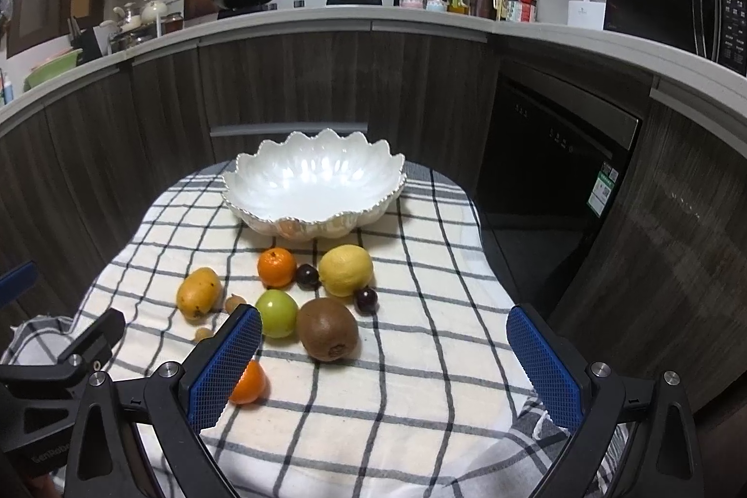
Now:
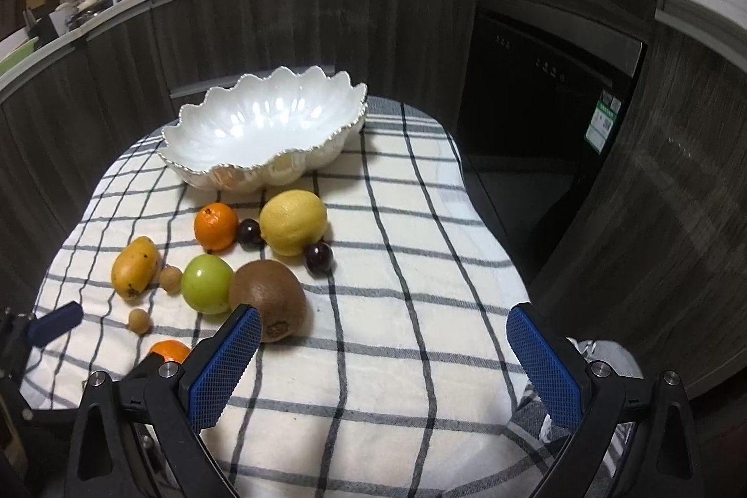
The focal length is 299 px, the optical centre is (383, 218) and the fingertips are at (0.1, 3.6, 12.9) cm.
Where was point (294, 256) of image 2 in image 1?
[345, 297]
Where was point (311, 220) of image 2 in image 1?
[363, 270]
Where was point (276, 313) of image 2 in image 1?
[339, 337]
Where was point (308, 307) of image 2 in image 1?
[358, 336]
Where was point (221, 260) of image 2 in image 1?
[288, 296]
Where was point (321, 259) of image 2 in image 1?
[369, 301]
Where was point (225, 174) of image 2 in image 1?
[289, 225]
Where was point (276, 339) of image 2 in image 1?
[333, 359]
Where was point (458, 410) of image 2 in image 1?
[471, 419]
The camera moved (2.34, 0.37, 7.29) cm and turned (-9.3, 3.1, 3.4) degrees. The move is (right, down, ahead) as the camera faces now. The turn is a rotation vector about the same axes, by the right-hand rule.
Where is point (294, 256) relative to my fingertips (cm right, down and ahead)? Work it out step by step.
In image 1: (345, 297)
Lens distortion: small
With the camera's turn undone = (345, 297) rotated by (9.3, -3.1, -3.4) degrees = (333, 250)
Disparity in x = 333 - 294 = 39 px
Pixels from centre = 333 - 383 = -50 px
Depth = (focal length · move right - pixels from centre · move ahead) / disparity = (299 · 2.34 - (-50) · 7.29) / 39 = (699.66 - (-364.5)) / 39 = 1064.16 / 39 = 27.3 cm
Right of the camera ≈ -8.4 cm
Down from the camera ≈ 3.6 cm
Offset = (right, down, depth) - fingertips = (-8.4, 3.6, 27.3) - (0.1, 3.6, 12.9) = (-8.5, 0.0, 14.4) cm
Between the fingers? no
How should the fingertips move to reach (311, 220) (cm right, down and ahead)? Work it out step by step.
In image 1: (363, 270)
Lens distortion: small
With the camera's turn undone = (363, 270) rotated by (9.3, -3.1, -3.4) degrees = (349, 223)
Disparity in x = 349 - 311 = 38 px
Pixels from centre = 349 - 383 = -34 px
Depth = (focal length · move right - pixels from centre · move ahead) / disparity = (299 · 2.34 - (-34) · 7.29) / 38 = (699.66 - (-247.86)) / 38 = 947.52 / 38 = 24.9 cm
Right of the camera = (x - centre x) · depth / focal length = (311 - 383) · 24.9 / 299 = -6.0 cm
Down from the camera = (y - centre y) · depth / focal length = (220 - 218) · 24.9 / 299 = 0.2 cm
Offset = (right, down, depth) - fingertips = (-6.0, 0.2, 24.9) - (0.1, 3.6, 12.9) = (-6.1, -3.4, 12.0) cm
Between the fingers? no
